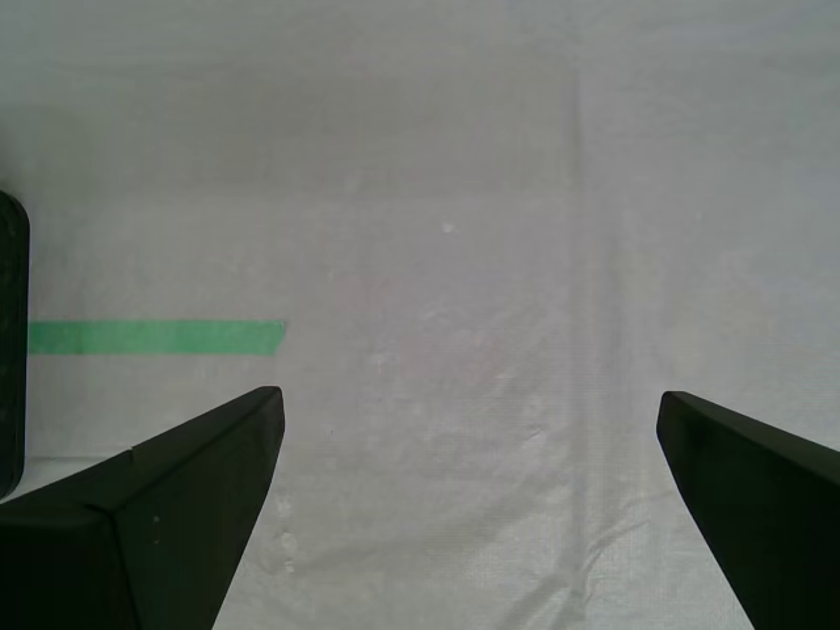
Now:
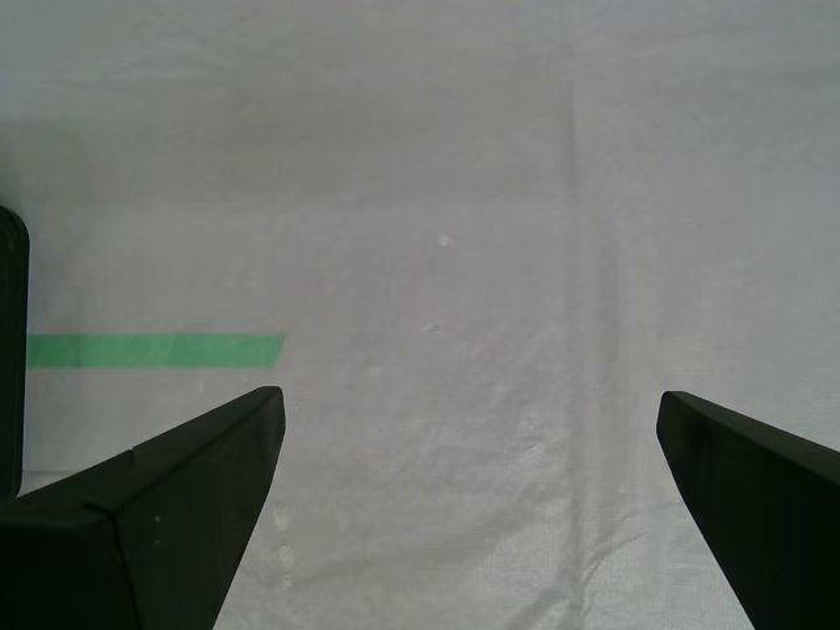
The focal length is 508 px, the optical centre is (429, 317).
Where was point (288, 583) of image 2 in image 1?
[290, 569]
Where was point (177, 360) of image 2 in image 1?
[179, 347]
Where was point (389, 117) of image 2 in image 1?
[392, 102]
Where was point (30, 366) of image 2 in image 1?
[32, 353]
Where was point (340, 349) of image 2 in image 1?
[343, 337]
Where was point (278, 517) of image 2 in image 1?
[281, 504]
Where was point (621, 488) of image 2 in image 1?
[623, 477]
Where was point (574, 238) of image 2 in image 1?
[578, 225]
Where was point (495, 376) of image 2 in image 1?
[498, 364]
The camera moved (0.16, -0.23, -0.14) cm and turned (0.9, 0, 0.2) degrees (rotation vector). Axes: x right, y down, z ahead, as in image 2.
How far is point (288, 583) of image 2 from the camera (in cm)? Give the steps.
Same point in image 1: (290, 569)
Lens distortion: small
Corrected for the turn = (290, 569) rotated by (-0.9, 0, -0.2) degrees = (290, 580)
Shift in y = 580 − 583 = -3 px, too small to triangulate
Depth ≈ 27.9 cm
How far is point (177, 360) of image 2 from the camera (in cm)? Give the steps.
Same point in image 1: (179, 347)
Lens distortion: small
Corrected for the turn = (179, 347) rotated by (-0.9, 0, -0.2) degrees = (179, 356)
Shift in y = 356 − 360 = -4 px, too small to triangulate
Depth ≈ 28.6 cm
